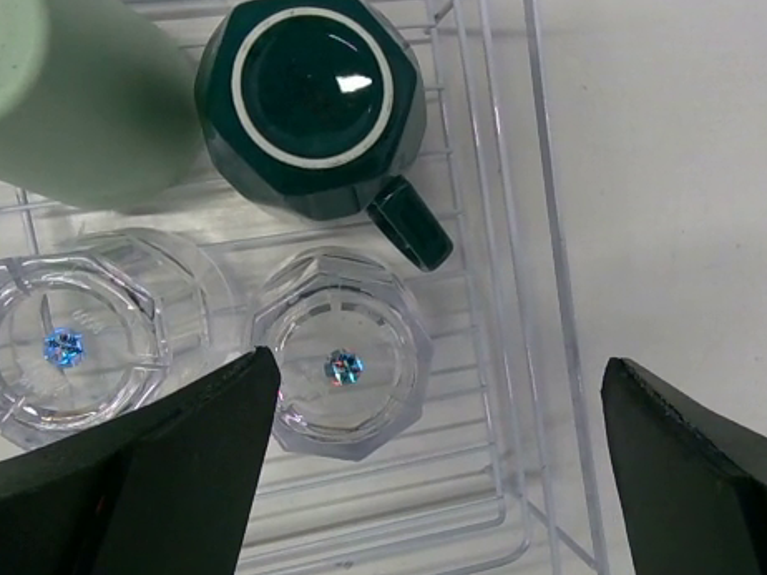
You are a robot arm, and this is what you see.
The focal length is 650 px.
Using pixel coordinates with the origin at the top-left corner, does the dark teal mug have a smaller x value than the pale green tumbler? no
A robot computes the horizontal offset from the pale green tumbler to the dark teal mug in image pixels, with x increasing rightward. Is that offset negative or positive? positive
